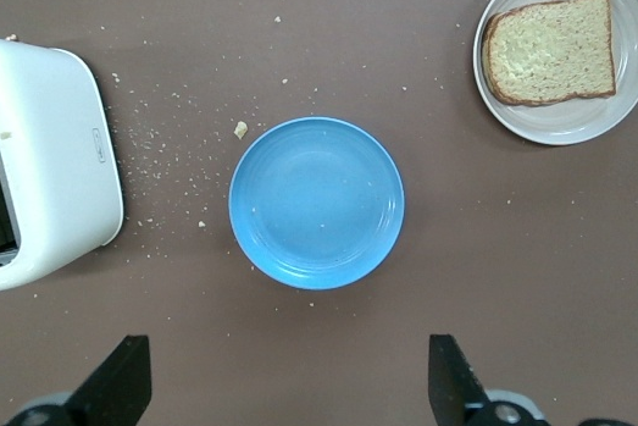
(1) Which answer, left or right, is the mistaken side of the gripper where the white toaster sits in the camera view?
Solution: right
(2) Want the white toaster farther from the image centre? Push it from which side, right or left?
Solution: right
